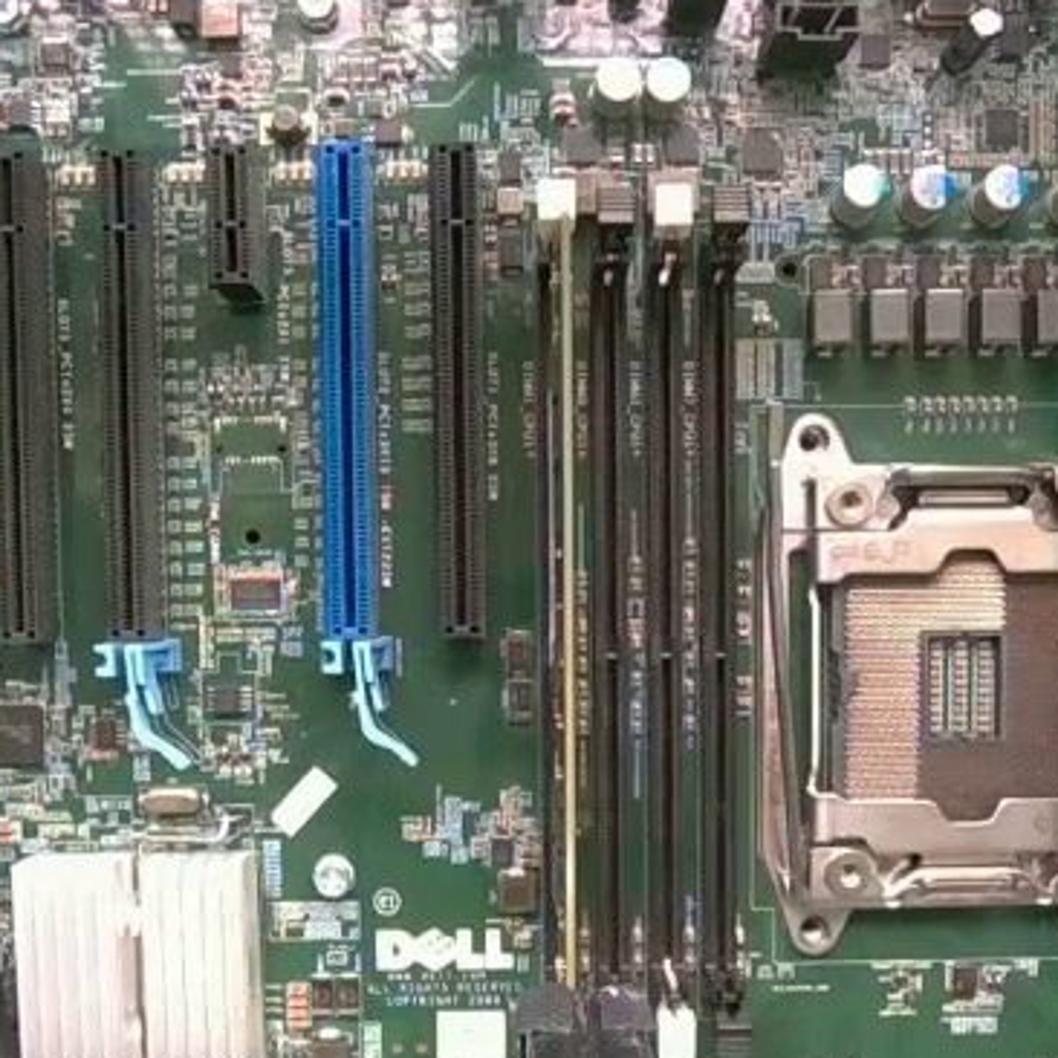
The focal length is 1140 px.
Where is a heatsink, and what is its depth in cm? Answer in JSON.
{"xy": [137, 969], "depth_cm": 21.5}
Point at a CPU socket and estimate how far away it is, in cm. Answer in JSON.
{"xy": [961, 614], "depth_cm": 21.7}
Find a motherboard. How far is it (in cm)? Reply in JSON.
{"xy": [573, 527], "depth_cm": 21.6}
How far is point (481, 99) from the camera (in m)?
0.21
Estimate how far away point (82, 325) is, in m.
0.22
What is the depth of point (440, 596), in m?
0.21
